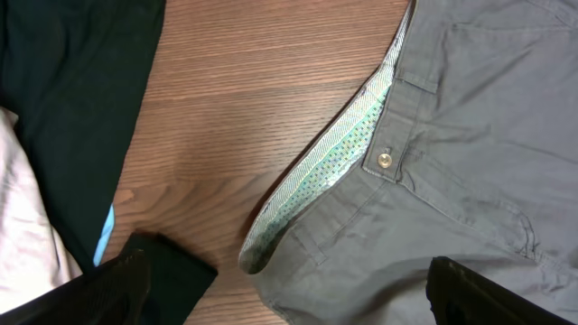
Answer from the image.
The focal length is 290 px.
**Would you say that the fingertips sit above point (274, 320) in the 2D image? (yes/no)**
yes

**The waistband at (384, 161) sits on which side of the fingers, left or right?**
right

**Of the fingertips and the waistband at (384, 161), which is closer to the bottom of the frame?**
the fingertips

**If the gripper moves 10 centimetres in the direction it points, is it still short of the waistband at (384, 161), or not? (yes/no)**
yes

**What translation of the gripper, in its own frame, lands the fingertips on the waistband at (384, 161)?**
10.3 centimetres right; 6.7 centimetres down; 21.9 centimetres forward

